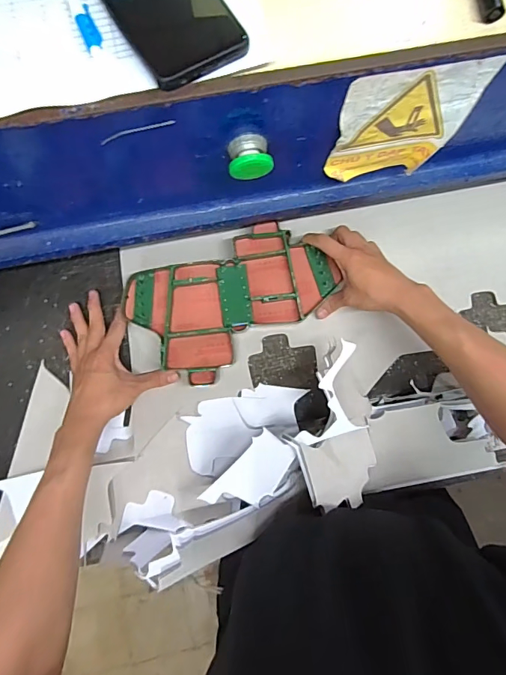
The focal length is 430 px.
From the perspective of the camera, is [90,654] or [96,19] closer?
[96,19]

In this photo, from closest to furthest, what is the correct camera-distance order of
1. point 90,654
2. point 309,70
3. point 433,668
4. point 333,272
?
point 433,668 < point 309,70 < point 333,272 < point 90,654

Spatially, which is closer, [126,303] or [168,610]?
[126,303]

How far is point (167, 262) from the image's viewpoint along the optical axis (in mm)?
614

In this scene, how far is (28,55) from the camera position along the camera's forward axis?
30.2cm

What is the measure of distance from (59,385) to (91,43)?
1.443 ft

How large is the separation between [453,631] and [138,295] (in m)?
0.47

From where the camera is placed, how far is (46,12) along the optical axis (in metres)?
0.31

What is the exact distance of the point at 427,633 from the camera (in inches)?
10.28

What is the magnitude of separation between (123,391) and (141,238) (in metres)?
0.19

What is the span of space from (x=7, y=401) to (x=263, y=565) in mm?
412

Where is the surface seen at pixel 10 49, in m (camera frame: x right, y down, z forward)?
(-0.177, -0.212, 0.303)

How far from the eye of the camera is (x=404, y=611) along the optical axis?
28.3cm

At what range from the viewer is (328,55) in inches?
11.97

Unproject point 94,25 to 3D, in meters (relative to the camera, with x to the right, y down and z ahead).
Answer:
(-0.117, -0.231, 0.300)

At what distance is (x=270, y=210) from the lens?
0.49m

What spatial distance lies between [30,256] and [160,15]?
31.2 cm

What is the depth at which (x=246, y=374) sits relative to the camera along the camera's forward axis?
1.956 feet

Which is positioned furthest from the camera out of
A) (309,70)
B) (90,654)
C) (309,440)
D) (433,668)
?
(90,654)

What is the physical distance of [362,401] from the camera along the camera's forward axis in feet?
1.80

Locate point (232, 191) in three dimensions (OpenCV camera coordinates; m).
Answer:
(-0.023, -0.169, 0.476)

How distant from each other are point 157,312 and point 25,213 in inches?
7.98
